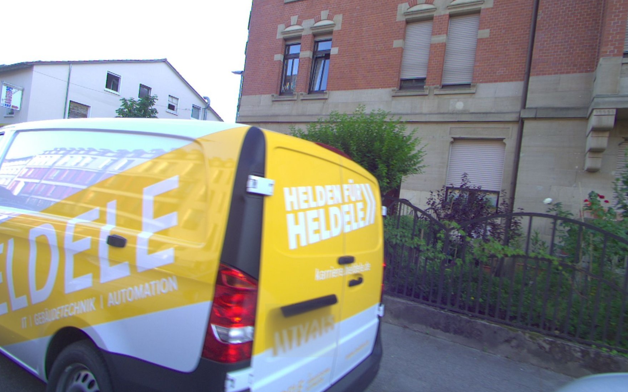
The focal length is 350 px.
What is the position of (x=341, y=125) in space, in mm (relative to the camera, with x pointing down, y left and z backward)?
(-993, -416, -5217)

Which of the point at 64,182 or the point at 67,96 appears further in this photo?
the point at 67,96

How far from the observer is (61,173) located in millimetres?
2232

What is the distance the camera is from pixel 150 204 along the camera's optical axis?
1667 millimetres

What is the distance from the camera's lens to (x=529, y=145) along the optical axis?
898 centimetres

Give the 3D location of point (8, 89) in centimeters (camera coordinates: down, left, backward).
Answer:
(-657, 1965, -2384)

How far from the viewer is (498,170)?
9739mm

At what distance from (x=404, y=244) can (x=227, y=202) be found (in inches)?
142

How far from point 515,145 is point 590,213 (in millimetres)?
3070

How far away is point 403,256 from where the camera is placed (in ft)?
15.5

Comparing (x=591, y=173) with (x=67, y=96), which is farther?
(x=67, y=96)

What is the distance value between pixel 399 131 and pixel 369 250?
312 centimetres

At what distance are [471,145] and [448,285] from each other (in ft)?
22.1

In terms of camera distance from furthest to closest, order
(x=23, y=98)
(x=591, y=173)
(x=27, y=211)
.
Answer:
(x=23, y=98) > (x=591, y=173) > (x=27, y=211)

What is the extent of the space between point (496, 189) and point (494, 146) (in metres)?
1.20

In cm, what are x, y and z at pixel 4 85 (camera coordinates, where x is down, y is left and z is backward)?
(-676, 1968, -2361)

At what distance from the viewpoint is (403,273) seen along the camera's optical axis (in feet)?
16.0

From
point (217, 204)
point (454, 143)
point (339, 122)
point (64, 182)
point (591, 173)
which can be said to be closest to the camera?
point (217, 204)

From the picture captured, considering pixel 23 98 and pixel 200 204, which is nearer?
pixel 200 204

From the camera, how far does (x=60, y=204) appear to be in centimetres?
214

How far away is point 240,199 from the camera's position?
4.76 ft

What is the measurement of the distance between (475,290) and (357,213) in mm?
2923

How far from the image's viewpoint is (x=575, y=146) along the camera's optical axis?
847 centimetres
